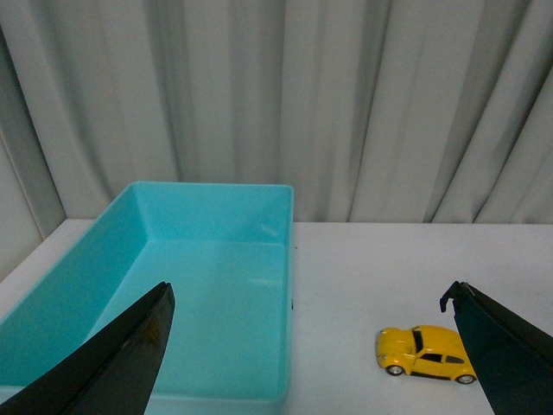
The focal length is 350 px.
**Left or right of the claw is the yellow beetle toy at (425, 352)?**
right

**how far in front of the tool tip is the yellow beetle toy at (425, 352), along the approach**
14.3 centimetres

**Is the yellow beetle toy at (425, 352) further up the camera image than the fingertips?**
no

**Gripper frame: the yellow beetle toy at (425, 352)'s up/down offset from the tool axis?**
21.6 centimetres down

